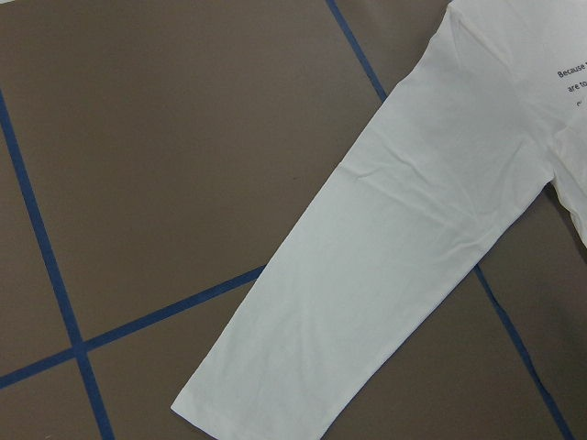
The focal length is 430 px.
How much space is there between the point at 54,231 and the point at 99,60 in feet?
0.657

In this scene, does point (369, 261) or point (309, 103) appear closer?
point (369, 261)

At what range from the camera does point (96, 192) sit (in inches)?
17.16

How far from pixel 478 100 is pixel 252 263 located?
1.128 ft

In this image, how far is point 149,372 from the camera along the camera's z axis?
39.5 cm

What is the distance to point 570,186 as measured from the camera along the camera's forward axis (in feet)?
1.654

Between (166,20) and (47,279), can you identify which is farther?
(166,20)

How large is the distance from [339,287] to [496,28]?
411 mm

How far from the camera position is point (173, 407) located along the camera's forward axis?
389 millimetres

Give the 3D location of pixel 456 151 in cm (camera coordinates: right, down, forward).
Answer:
(19.1, -8.3, 50.2)

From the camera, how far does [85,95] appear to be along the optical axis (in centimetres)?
46.3

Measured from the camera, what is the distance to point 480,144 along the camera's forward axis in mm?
509

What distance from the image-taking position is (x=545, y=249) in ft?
1.578

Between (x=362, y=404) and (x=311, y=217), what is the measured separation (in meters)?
0.193

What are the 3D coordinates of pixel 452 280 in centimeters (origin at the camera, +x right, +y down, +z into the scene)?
(17.0, 6.2, 45.7)

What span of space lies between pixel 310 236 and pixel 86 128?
26.4cm

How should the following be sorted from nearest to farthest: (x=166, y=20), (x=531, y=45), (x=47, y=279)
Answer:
(x=47, y=279) < (x=166, y=20) < (x=531, y=45)

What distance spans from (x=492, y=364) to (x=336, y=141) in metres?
0.288

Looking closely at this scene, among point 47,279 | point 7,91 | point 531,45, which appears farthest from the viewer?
point 531,45

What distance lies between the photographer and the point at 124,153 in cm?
45.1

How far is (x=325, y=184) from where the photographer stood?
0.469m

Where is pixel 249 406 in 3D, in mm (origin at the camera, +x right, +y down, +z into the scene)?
(-42, 171, 397)

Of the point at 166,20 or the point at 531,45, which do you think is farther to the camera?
the point at 531,45
